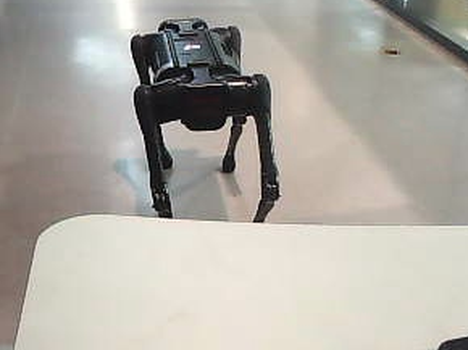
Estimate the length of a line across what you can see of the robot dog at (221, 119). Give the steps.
Real size ≈ 31.0 cm
Endpoints: (141, 127), (270, 115)
Size in the image = sqrt((270 - 141)^2 + (127 - 115)^2) = 130 px
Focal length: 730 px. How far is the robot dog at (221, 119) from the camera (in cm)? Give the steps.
Distance from the camera = focal length * real size / size in the image = 730 * 31.0 / 130 = 174.1 cm
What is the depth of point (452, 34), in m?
3.61
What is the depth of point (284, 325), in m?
0.49
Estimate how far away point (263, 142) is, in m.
1.75
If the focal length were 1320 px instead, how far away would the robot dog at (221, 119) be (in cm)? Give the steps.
Distance from the camera = focal length * real size / size in the image = 1320 * 31.0 / 130 = 314.8 cm
